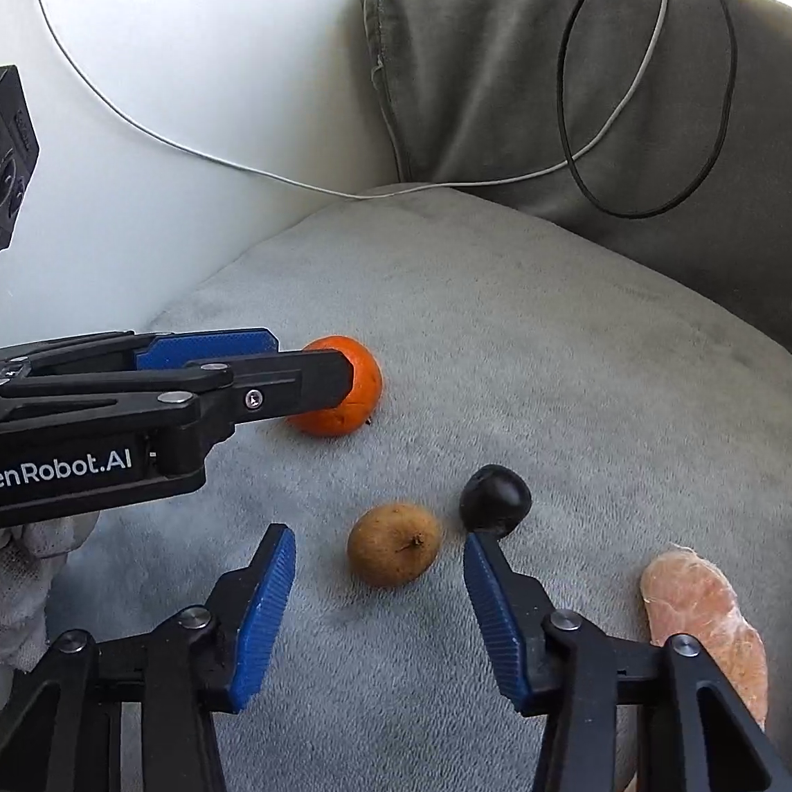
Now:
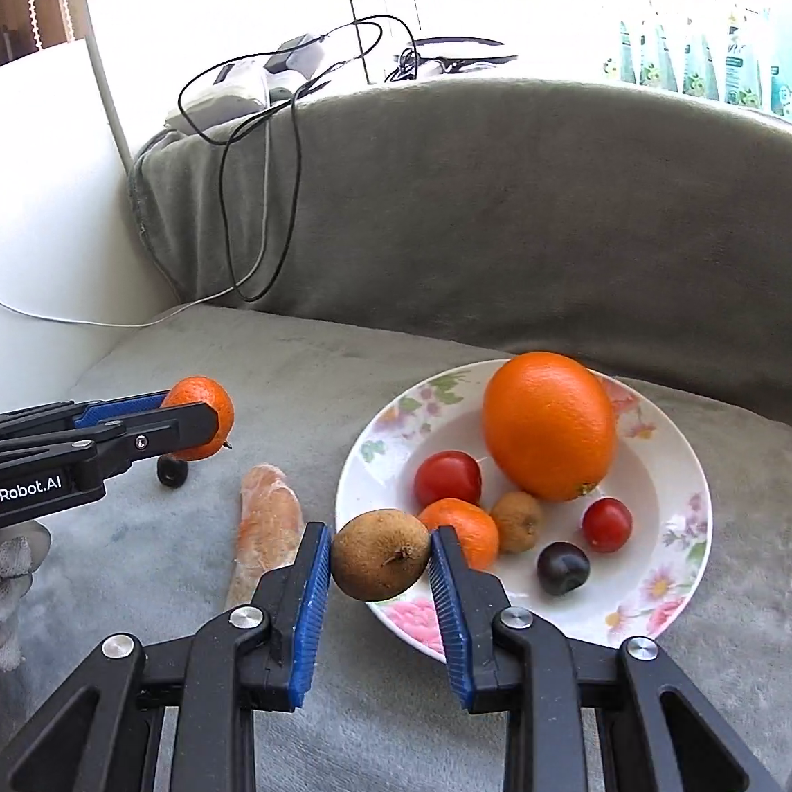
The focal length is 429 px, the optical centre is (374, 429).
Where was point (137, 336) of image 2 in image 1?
[345, 210]
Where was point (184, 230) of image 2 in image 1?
[455, 79]
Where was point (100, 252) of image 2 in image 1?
[306, 81]
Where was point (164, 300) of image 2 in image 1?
[385, 171]
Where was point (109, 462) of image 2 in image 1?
moved
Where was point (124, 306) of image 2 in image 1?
[329, 164]
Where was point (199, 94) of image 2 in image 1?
out of view
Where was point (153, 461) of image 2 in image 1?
[421, 456]
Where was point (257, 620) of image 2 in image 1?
on the gripper
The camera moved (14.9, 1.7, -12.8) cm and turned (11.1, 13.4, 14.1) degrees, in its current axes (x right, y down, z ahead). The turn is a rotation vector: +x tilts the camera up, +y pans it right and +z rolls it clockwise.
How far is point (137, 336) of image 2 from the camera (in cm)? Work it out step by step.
Same point in image 1: (345, 210)
Lens distortion: too large to triangulate
Depth by eye ≈ 43.4 cm
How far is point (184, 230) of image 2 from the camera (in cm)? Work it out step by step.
Same point in image 1: (455, 79)
Lens distortion: too large to triangulate
Depth by eye ≈ 39.3 cm
